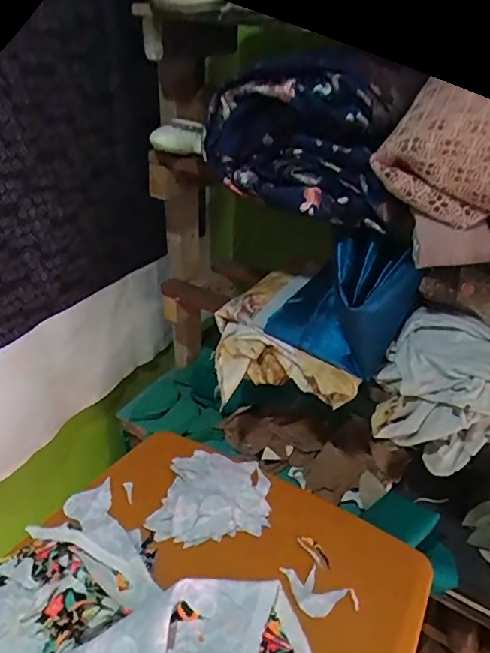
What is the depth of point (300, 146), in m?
0.647
